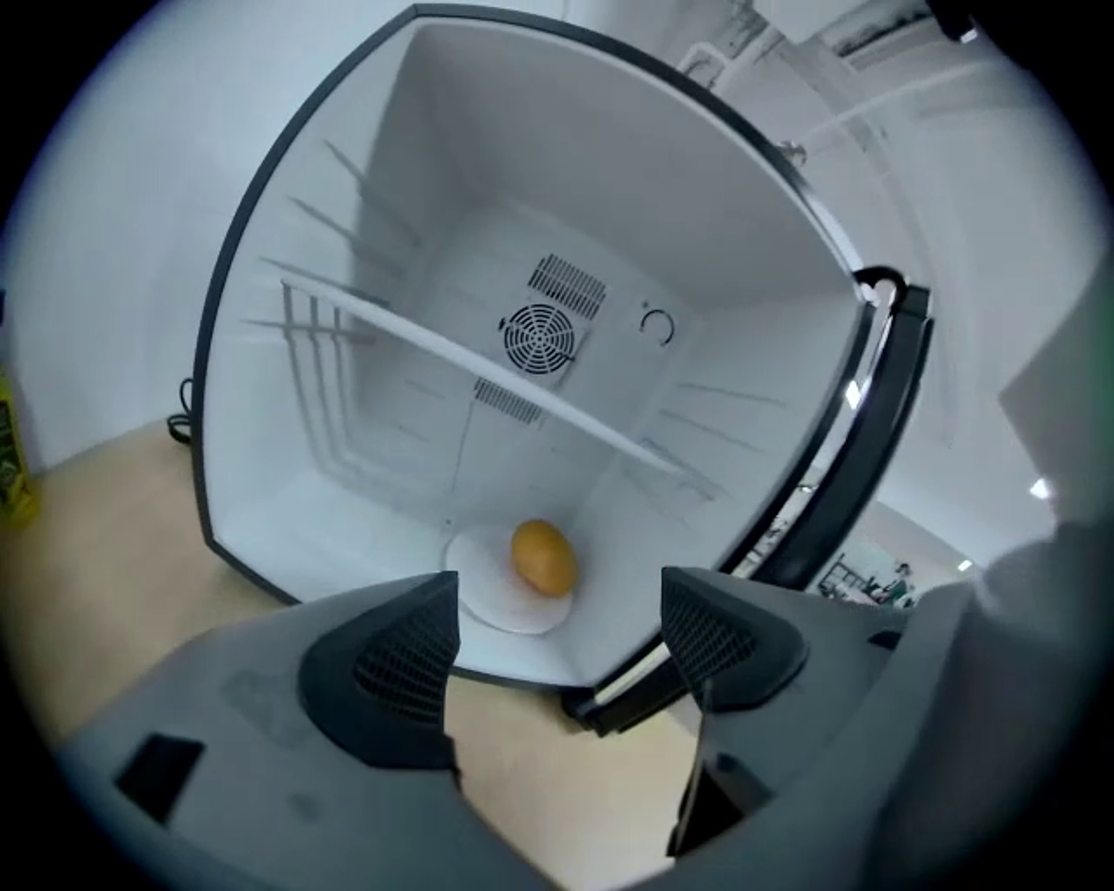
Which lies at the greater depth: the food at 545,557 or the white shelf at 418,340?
food
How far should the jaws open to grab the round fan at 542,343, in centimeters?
7.6
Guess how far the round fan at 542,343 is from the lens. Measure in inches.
11.0
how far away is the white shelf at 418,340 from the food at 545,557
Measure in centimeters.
23.8
